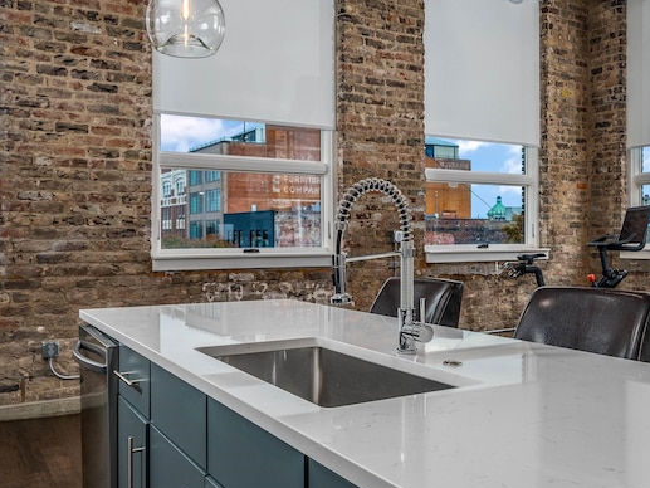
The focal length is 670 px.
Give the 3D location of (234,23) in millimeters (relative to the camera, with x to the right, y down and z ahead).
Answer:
(-663, -1619, 4890)

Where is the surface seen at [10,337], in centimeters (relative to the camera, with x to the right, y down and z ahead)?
(-196, 58, 420)

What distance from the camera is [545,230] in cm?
643

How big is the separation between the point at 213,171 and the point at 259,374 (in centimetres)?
316

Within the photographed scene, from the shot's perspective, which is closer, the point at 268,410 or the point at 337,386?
the point at 268,410

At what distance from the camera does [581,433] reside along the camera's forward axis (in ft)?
3.33

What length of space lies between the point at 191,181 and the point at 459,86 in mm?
2640

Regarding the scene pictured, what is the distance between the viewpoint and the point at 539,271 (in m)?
5.66

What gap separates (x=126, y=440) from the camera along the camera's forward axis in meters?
2.10

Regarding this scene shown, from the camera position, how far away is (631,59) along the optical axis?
6.38 meters

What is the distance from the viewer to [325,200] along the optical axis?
5.38 meters

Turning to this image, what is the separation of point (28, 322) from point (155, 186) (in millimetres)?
1217

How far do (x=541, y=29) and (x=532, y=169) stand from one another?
1.38m

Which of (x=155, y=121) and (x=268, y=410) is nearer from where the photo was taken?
(x=268, y=410)

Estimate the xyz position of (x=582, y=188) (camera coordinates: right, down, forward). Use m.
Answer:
(2.63, -0.57, 6.73)

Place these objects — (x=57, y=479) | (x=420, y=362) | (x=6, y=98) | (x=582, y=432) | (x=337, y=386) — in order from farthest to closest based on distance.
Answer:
(x=6, y=98), (x=57, y=479), (x=337, y=386), (x=420, y=362), (x=582, y=432)

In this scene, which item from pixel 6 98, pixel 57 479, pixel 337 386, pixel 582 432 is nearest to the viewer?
pixel 582 432

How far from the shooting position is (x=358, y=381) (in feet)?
5.97

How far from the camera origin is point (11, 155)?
13.7 feet

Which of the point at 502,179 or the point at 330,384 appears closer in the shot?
the point at 330,384

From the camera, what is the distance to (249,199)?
5067 millimetres

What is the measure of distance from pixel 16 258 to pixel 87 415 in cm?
203

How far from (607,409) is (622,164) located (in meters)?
5.92
